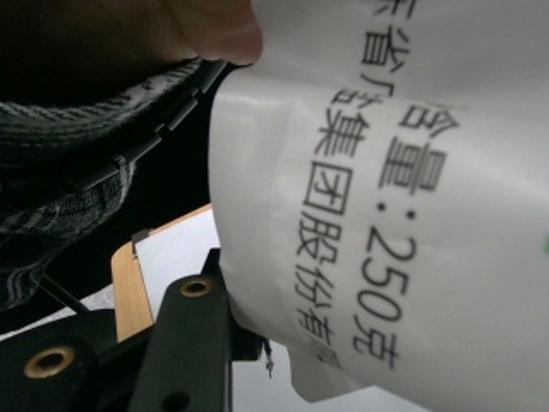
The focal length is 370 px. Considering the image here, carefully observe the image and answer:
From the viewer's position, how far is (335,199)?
61 mm

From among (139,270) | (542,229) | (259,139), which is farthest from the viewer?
(139,270)

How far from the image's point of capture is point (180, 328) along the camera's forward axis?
75 mm

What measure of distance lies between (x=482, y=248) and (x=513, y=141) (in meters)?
0.015

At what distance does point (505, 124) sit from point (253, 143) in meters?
0.041

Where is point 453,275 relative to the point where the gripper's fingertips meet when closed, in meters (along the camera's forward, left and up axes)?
(-0.059, -0.014, -0.004)

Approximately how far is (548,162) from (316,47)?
1.66 inches

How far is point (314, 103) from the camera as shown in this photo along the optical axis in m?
0.064

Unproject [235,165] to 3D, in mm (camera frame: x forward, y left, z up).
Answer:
(74, 8, 8)

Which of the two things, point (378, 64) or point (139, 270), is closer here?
point (378, 64)

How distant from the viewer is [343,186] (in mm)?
60

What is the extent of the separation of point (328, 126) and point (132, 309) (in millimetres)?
311

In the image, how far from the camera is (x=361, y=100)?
61 mm

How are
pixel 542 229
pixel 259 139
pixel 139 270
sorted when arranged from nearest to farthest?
pixel 542 229 → pixel 259 139 → pixel 139 270

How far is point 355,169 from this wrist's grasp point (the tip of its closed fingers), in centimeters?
5.4

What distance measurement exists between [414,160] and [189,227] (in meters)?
0.358

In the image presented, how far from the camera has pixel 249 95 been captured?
72 millimetres

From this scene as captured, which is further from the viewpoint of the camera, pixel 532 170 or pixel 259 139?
pixel 259 139

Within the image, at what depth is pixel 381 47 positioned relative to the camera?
61 mm

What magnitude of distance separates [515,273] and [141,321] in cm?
30.9

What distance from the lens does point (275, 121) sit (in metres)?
0.068

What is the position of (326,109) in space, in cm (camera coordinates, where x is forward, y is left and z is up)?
(6.3, -0.9, 1.6)

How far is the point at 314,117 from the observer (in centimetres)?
6.4

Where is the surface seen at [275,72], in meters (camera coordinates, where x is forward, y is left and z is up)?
(0.073, 0.000, 0.026)

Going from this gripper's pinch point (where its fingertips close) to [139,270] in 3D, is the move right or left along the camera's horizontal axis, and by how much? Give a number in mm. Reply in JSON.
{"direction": "left", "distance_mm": 142}
